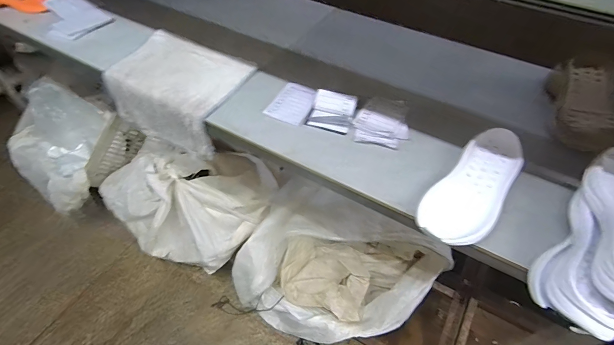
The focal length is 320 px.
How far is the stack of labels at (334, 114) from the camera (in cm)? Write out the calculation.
Edges: (313, 104), (354, 114)
Actual size ~ 8.9 cm
Size in the image = sqrt((354 - 313)**2 + (114 - 104)**2) = 42 px
Distance from the camera = focal length * actual size / size in the image = 320 * 8.9 / 42 = 67.8 cm
